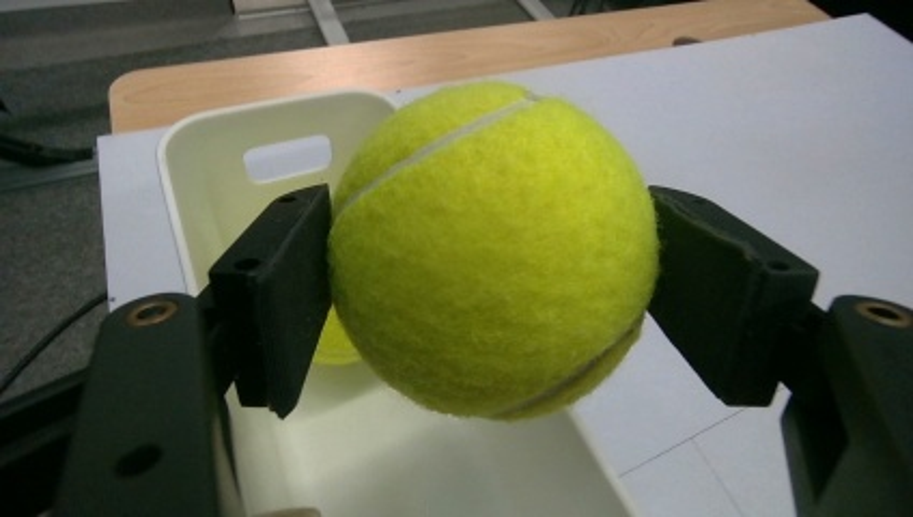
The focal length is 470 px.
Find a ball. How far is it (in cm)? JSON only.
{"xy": [496, 248], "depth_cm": 7.8}
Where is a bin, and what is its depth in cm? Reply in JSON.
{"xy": [203, 162], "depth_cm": 20.3}
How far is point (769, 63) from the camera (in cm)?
46.5
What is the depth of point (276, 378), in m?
0.08
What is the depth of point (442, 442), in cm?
21.7
